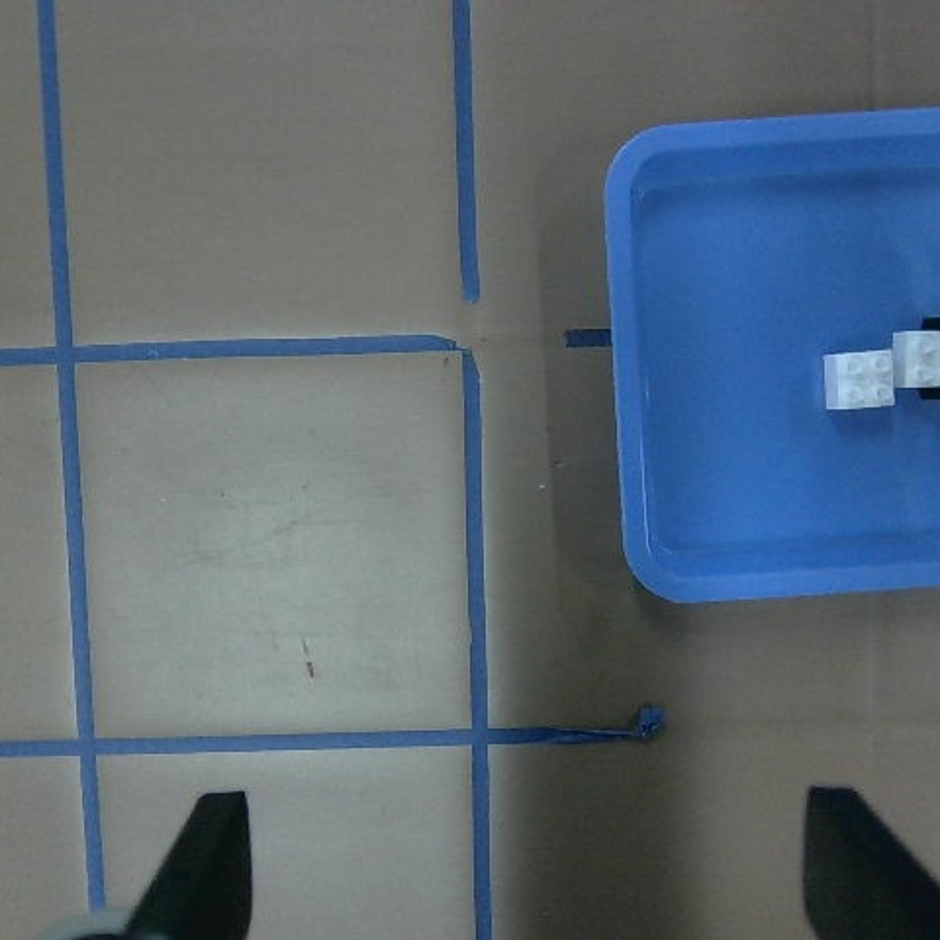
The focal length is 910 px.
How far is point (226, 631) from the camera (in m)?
0.551
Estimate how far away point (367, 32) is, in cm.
52.4
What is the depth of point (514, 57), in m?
0.524
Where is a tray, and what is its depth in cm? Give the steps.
Position in the image: (809, 578)
Opposite edges: (838, 113), (864, 588)
Apparent size = √((864 - 838)² + (588 - 113)²) = 476 px
Physical size ≈ 26.4 cm
Depth = focal length · physical size / apparent size = 910 · 26.4 / 476 = 50.5 cm
